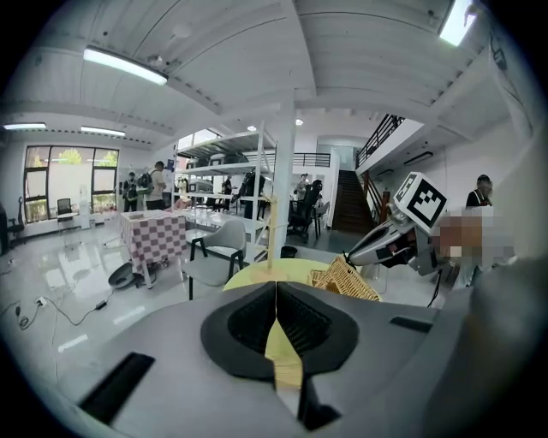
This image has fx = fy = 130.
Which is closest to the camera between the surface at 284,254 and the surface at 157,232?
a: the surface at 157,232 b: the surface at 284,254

a

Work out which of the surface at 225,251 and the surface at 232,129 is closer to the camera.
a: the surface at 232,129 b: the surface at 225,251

b

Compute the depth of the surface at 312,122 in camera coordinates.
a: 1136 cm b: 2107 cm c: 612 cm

c

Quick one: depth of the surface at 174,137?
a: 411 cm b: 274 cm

b

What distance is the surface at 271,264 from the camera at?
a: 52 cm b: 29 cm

a

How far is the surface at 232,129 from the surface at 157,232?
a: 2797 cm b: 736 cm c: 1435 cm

b

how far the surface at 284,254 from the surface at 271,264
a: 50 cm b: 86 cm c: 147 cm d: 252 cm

c

